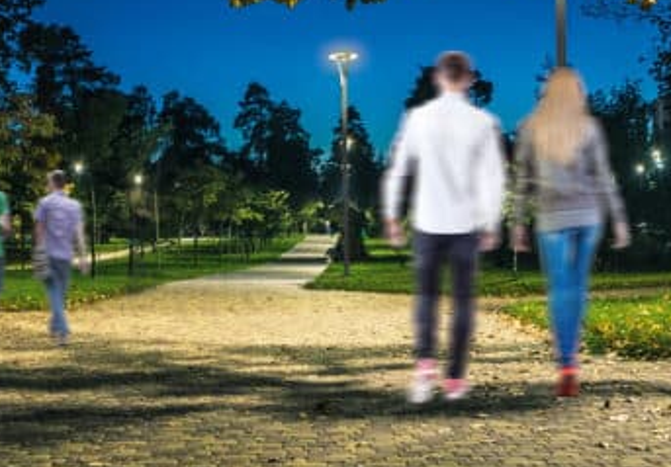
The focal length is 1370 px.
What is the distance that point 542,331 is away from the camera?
61.1ft

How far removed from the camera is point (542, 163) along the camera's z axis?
256 inches

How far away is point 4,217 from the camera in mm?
15019

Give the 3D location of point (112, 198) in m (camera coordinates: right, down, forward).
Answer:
(-9.35, -1.48, 57.27)

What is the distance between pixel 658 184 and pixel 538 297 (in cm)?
2259

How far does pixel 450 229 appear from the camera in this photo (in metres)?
6.66

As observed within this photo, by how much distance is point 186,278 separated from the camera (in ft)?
128

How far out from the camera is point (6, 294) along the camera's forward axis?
2857 cm

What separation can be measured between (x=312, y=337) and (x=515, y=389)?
6431 mm

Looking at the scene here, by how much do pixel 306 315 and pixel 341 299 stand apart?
16.1ft

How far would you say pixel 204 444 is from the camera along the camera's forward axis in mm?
9276

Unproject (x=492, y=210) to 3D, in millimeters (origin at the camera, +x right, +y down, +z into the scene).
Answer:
(742, -113, 6514)

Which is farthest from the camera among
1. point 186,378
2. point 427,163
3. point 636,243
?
point 636,243

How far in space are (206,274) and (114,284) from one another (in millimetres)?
8808

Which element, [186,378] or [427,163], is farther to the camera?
[186,378]

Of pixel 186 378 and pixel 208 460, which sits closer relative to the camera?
pixel 208 460

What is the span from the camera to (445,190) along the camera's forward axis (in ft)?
21.8

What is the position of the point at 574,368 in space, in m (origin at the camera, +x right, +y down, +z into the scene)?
(1.32, 0.74, 7.71)

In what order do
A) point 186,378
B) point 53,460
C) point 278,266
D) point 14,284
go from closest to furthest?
point 53,460, point 186,378, point 14,284, point 278,266

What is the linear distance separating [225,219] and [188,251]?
5.85 meters

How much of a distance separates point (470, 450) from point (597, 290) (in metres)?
20.6

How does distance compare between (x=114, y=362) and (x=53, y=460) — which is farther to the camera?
(x=114, y=362)

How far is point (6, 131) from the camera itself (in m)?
46.1
